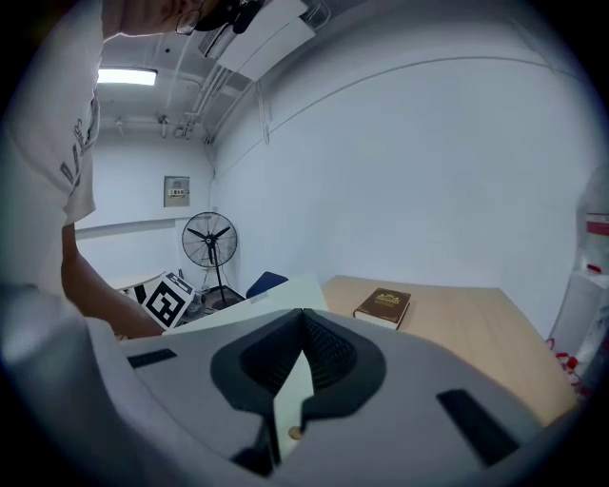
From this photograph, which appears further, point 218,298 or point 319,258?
point 218,298

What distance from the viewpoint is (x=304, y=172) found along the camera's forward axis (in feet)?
3.510

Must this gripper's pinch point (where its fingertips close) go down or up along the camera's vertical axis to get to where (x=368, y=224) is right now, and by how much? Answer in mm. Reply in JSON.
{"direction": "up", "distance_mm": 145}

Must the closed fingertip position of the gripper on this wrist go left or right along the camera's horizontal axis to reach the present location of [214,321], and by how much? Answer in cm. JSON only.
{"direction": "left", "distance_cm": 12.8}

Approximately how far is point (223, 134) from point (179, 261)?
2.384m

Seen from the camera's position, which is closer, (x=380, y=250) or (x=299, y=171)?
(x=380, y=250)

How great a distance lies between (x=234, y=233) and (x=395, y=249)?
1887 millimetres

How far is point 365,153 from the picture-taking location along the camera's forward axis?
76.4cm

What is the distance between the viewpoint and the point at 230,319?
19.2cm

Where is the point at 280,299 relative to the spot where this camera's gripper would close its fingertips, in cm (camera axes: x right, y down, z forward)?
(-4.1, 6.1, 15.7)

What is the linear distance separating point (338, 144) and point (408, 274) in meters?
0.940

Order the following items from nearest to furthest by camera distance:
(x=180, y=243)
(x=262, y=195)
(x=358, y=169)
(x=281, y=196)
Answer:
(x=358, y=169) < (x=281, y=196) < (x=262, y=195) < (x=180, y=243)

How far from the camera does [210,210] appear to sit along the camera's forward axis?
2.405 m

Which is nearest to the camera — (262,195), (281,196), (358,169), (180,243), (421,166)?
(421,166)

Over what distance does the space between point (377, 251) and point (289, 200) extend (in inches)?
31.60

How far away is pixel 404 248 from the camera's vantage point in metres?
0.700

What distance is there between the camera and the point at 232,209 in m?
1.927

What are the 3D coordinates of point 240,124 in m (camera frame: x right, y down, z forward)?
(-0.949, -1.702, 1.658)

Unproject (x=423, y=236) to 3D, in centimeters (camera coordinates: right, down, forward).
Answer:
(62.6, -2.0, 63.0)

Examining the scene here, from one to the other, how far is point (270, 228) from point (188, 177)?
2130 millimetres

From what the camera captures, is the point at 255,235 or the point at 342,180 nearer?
the point at 342,180

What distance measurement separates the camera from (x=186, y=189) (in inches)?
80.80

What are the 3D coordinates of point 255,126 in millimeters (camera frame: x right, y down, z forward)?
(-605, -1395, 1429)

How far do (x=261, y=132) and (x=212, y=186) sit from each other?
5.290ft

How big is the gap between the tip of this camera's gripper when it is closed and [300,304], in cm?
20.2

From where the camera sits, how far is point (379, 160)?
0.722m

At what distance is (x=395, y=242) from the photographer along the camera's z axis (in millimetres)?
731
